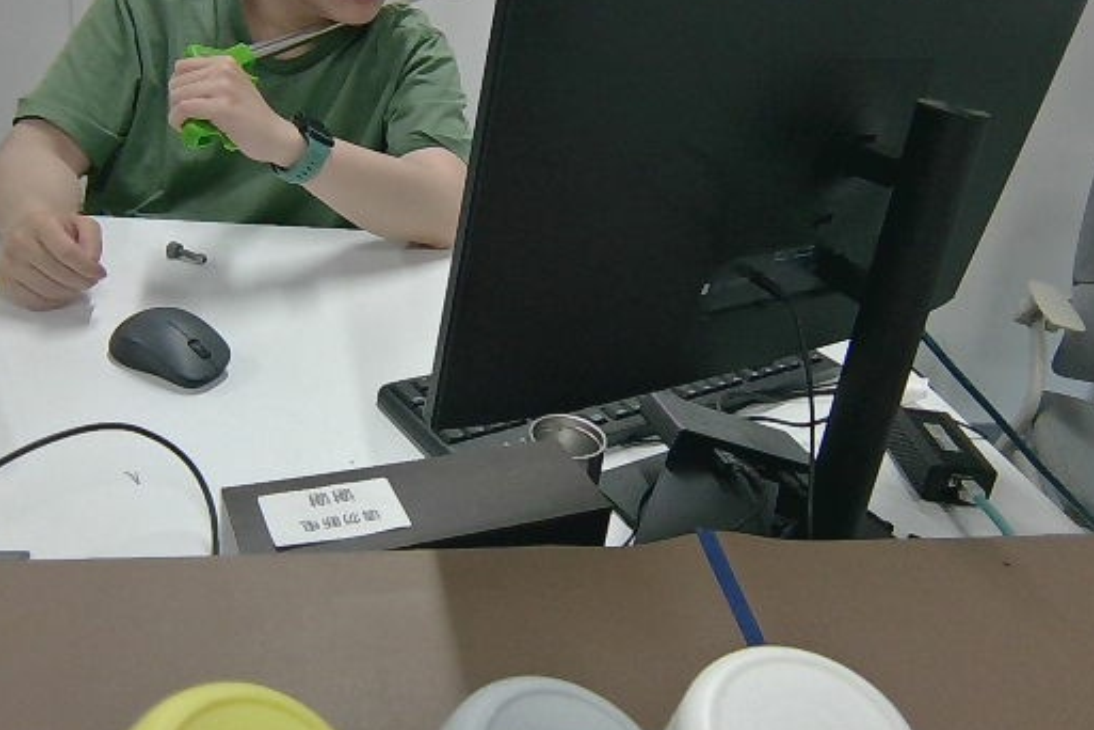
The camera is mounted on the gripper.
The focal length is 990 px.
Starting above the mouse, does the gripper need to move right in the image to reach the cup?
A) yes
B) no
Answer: A
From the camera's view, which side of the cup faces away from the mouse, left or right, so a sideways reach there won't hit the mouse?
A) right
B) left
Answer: A
